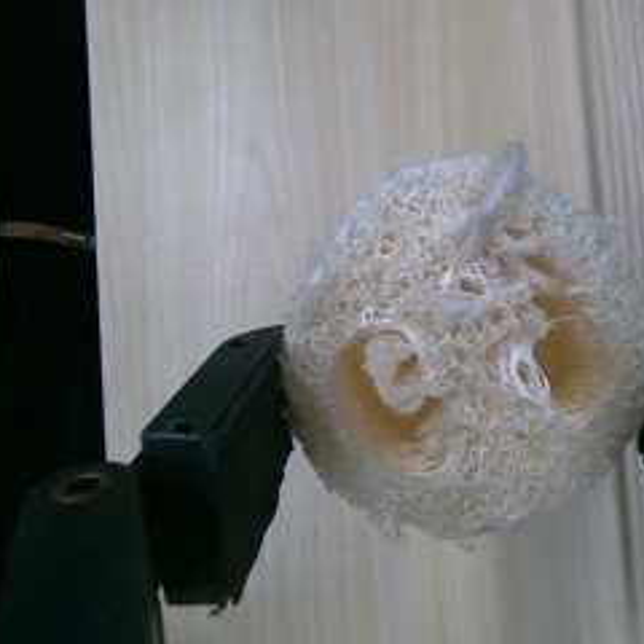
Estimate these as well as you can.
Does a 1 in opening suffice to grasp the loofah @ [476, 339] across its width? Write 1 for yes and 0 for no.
0

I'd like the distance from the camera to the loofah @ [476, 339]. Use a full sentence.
The camera sees the loofah @ [476, 339] at a depth of 75 mm.

